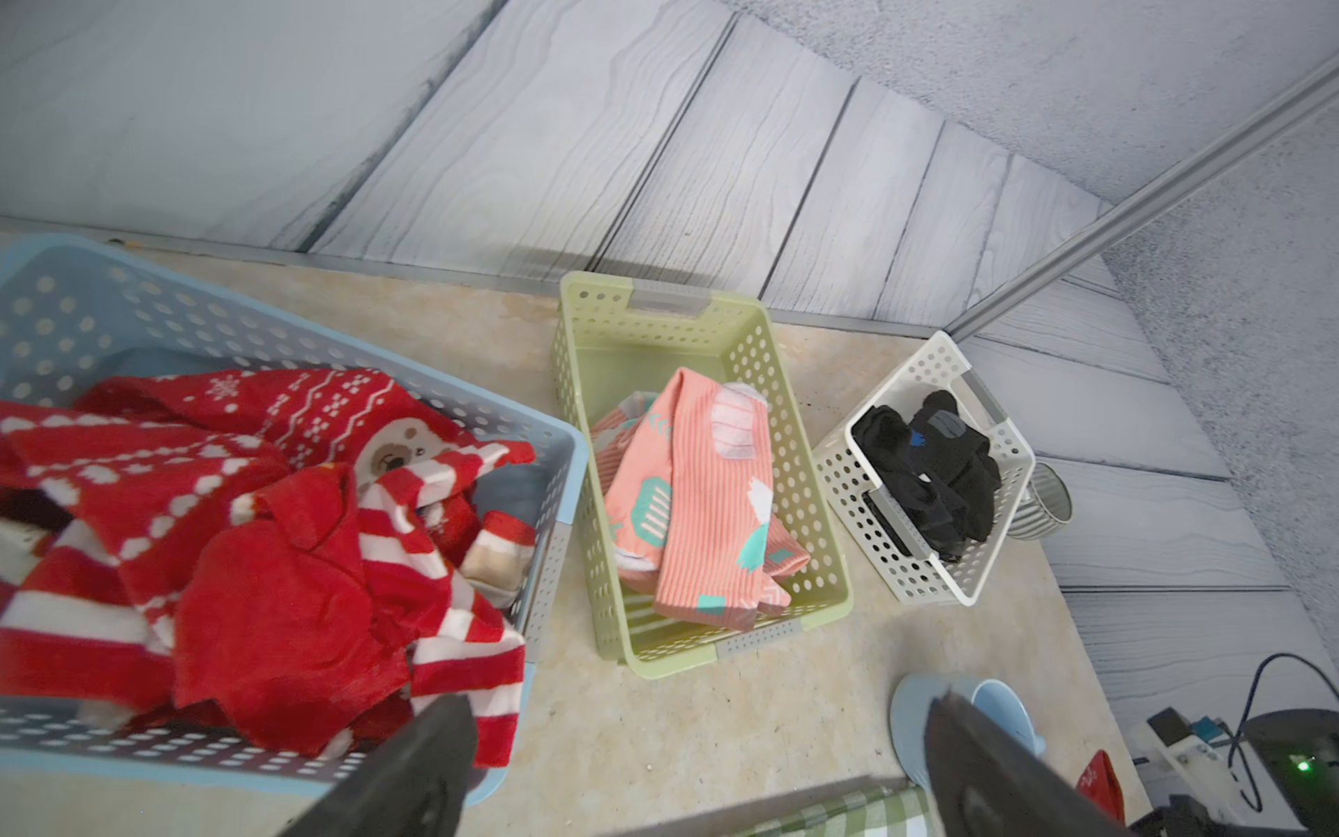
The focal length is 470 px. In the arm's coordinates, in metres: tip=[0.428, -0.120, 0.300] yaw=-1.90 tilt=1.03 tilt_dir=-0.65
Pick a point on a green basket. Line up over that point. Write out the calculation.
Green basket: pixel (639, 329)
Spot straight below the gripper: (520, 705)
Gap right in the picture ~ 0.072 m
Gap up in the picture ~ 0.298 m
Picture right, in the arm's axes = (cos(yaw), sin(yaw)) = (cos(-1.90), sin(-1.90)) = (-0.323, -0.946)
Picture up, in the arm's axes = (-sin(yaw), cos(yaw)) = (0.946, -0.323)
Move = gap right * picture right + gap up * picture up = 0.072 * (-0.323, -0.946) + 0.298 * (0.946, -0.323) = (0.259, -0.164) m
Target = tip + move = (0.428, -0.120) + (0.259, -0.164) = (0.687, -0.284) m
Distance to move = sqrt(0.259**2 + (-0.164)**2) = 0.307 m
Lined up already (within 0.02 m)? 0.307 >= 0.02, so no
